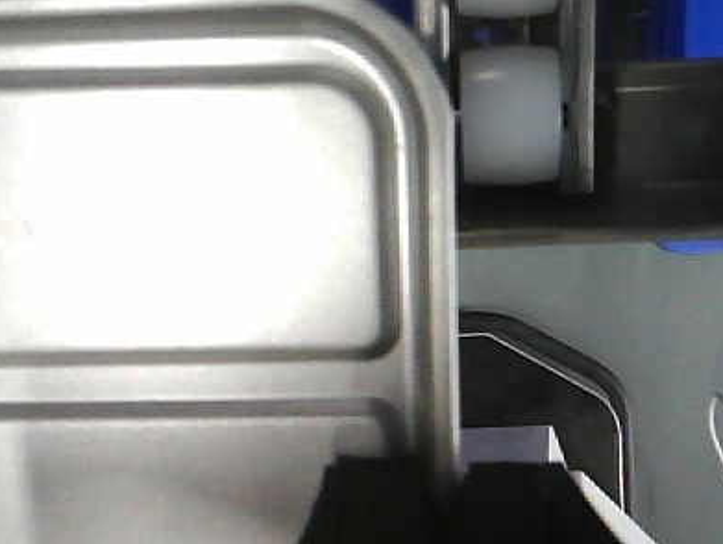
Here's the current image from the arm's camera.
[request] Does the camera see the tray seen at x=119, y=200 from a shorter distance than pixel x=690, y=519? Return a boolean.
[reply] true
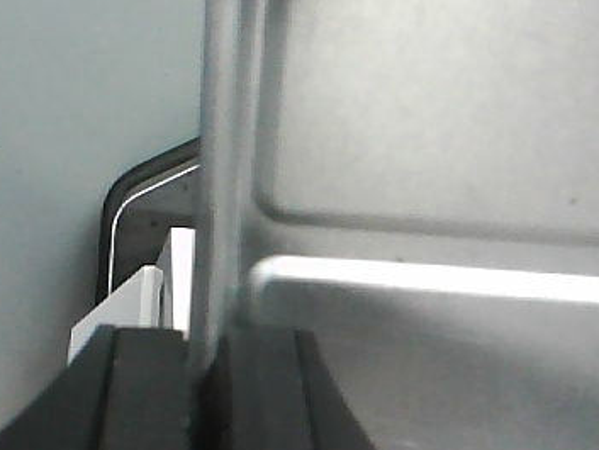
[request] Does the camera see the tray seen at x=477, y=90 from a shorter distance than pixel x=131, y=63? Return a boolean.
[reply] true
